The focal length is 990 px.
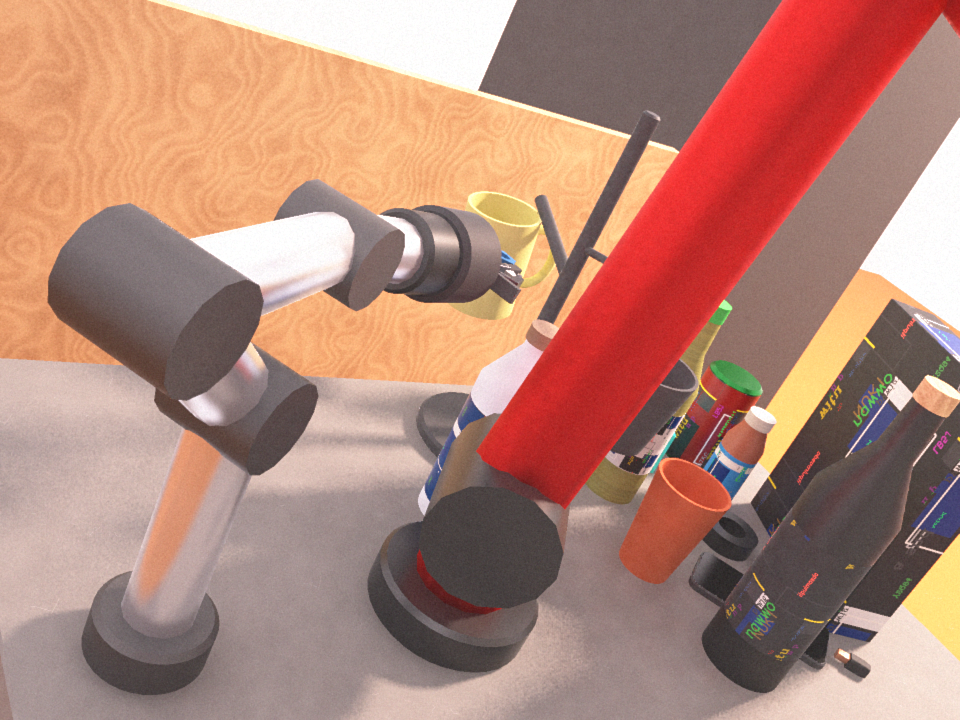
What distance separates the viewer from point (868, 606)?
964mm

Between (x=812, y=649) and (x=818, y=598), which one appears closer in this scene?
(x=818, y=598)

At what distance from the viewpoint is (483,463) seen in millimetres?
687

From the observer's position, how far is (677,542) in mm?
890

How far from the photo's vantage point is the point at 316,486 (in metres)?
0.834

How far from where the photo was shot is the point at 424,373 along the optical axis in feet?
4.620

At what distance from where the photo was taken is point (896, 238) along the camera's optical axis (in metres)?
5.502

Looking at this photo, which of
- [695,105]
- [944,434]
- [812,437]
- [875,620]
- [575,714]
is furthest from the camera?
[695,105]

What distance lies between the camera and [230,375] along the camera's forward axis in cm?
46.2

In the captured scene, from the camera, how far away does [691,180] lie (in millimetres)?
584

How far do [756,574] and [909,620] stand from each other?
0.344 m

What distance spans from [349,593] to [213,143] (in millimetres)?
536

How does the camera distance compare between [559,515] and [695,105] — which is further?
[695,105]

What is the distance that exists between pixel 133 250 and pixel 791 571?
23.75 inches

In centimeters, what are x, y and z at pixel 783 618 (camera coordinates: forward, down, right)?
(81.2, 21.2, 24.9)

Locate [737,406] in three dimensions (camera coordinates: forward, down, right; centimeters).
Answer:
(110.1, 5.2, 28.6)

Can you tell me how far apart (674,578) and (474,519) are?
34.7 centimetres
